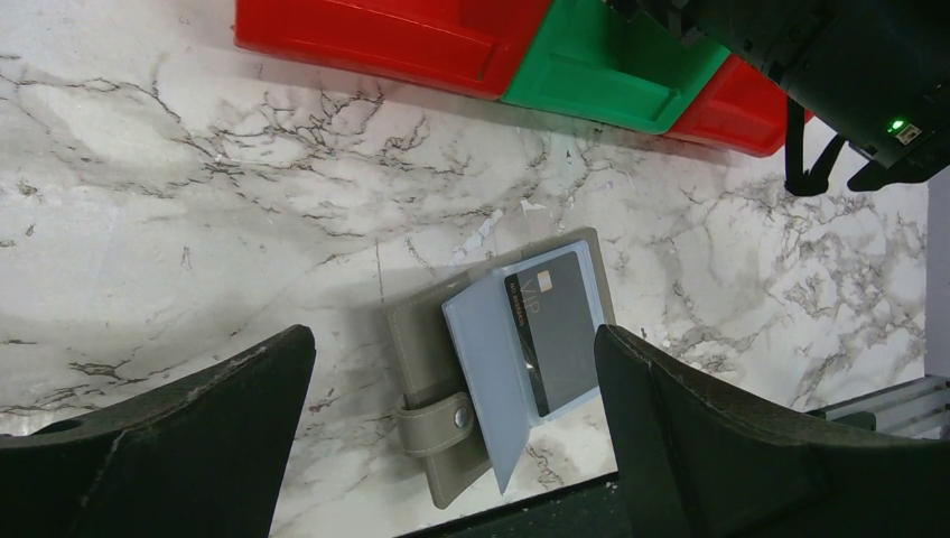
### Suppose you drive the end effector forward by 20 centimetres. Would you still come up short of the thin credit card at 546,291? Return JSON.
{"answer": false}

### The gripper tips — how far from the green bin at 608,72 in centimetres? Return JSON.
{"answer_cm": 17.7}

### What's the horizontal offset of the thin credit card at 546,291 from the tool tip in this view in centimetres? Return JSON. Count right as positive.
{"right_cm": 4.6}

